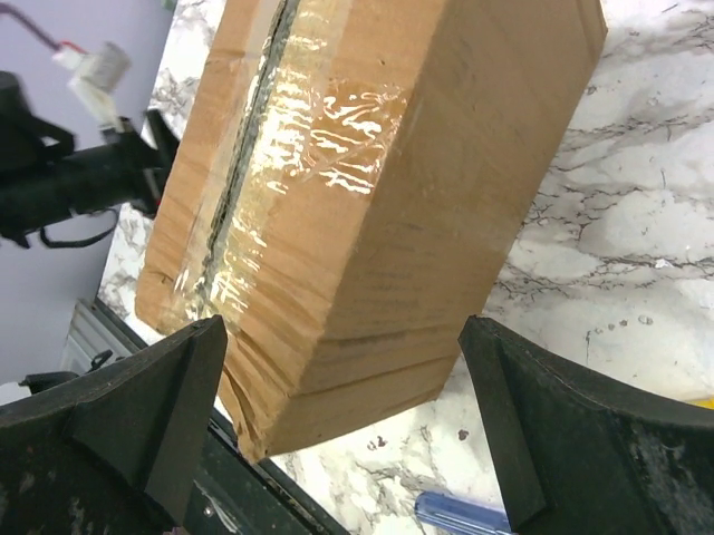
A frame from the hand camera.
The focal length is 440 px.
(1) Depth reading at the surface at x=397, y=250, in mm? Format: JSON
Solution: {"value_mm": 200}
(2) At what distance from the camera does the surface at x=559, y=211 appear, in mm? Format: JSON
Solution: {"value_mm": 319}
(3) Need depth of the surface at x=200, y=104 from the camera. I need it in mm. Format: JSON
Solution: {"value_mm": 232}
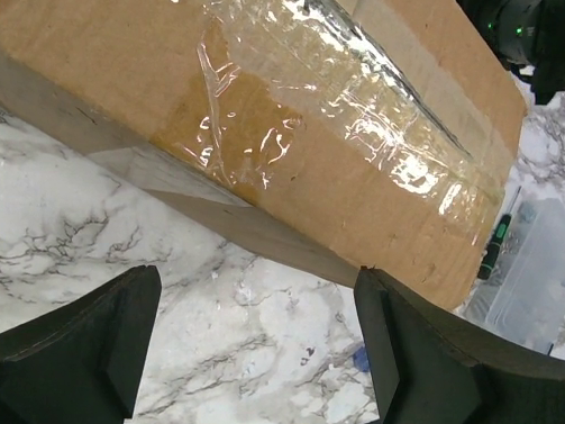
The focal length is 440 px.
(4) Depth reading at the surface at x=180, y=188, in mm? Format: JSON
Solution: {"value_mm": 216}
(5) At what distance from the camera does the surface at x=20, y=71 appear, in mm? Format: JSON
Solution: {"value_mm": 132}
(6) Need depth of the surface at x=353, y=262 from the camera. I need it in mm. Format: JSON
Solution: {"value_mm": 190}
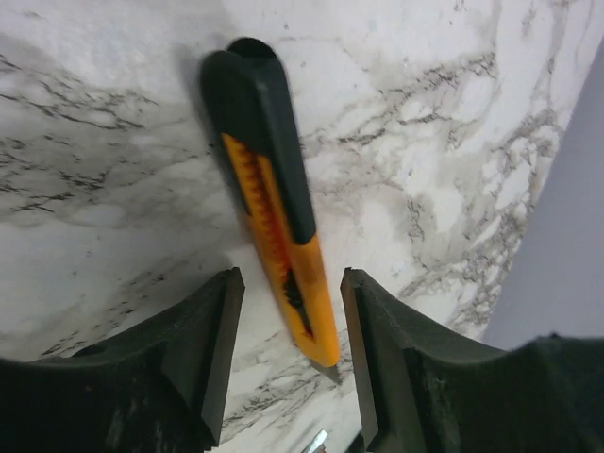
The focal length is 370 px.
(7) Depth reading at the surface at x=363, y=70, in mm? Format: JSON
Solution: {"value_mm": 157}
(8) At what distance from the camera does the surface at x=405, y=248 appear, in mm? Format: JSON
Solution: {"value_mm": 236}
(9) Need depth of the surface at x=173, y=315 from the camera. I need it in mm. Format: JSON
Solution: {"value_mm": 98}
